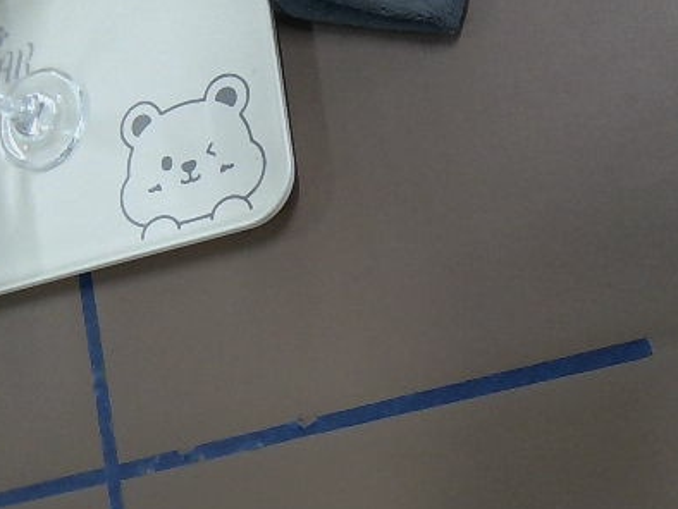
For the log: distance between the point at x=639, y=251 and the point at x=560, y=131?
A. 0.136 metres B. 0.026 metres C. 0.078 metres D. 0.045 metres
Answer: C
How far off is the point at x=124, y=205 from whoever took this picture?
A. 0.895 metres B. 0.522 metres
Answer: B
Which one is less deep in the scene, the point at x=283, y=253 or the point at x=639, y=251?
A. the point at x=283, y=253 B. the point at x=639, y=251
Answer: B
